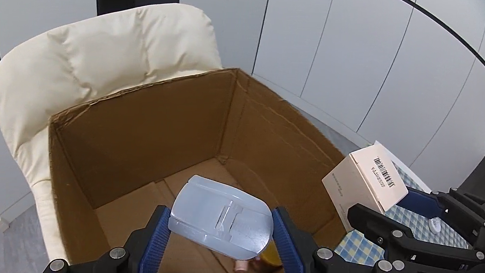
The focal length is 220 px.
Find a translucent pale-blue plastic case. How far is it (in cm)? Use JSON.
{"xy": [221, 218], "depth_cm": 11.2}
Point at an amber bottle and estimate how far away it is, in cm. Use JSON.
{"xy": [271, 258], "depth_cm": 29.8}
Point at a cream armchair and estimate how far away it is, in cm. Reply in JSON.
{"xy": [97, 55], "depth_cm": 33.9}
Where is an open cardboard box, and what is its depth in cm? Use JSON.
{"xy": [150, 129], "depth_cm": 31.4}
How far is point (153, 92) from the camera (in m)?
0.275
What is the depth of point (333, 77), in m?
1.181
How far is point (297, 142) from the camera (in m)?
0.299
